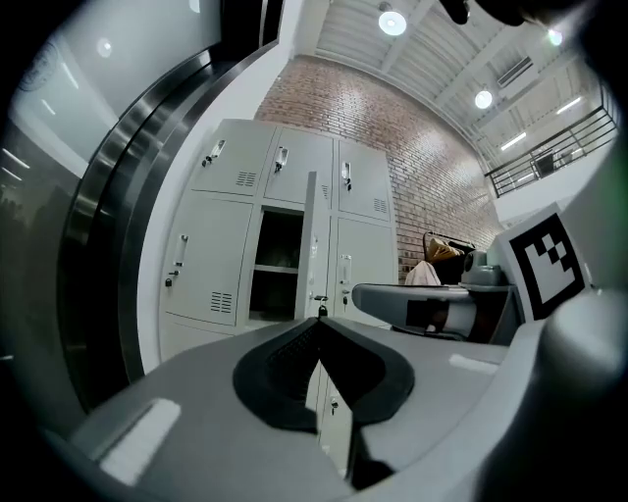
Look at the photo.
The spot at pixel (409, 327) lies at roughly 88 mm from the camera.
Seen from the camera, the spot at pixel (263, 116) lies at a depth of 1058 mm.
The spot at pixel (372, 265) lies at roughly 558 mm from the camera.
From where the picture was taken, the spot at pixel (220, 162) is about 486 mm away.
